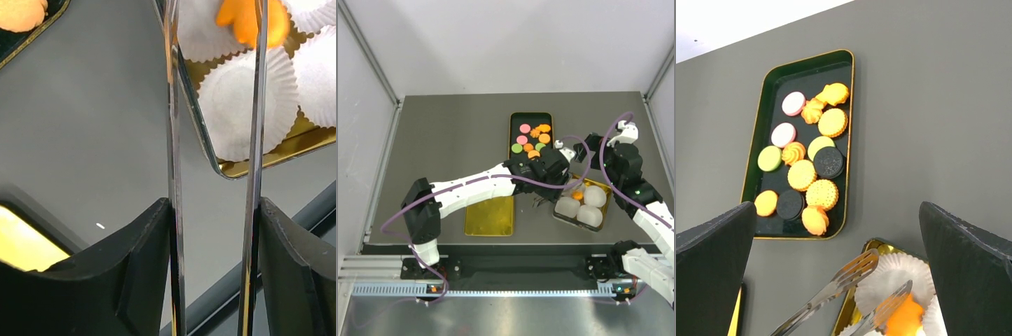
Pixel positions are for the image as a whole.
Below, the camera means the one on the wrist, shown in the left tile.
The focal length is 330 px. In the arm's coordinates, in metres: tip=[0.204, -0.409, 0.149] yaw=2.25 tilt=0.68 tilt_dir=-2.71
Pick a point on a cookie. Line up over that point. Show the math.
Cookie: at (233, 14)
Where the gripper would land: (185, 155)
Error right in the picture ≈ 0.034 m
Error up in the picture ≈ 0.106 m
Picture right, in the arm's axes = (cos(yaw), sin(yaw)) = (cos(2.25), sin(2.25)) = (-0.628, 0.778)
Picture up, in the arm's axes = (-sin(yaw), cos(yaw)) = (-0.778, -0.628)
Move = error right · picture right + error up · picture up = 0.034 · (-0.628, 0.778) + 0.106 · (-0.778, -0.628) = (-0.104, -0.040) m
Target = tip + move = (0.204, -0.409) + (-0.104, -0.040) = (0.100, -0.449) m
Distance to move = √((-0.104)² + (-0.040)²) = 0.111 m
Already lined up (within 0.02 m)? 0.111 ≥ 0.02, so no
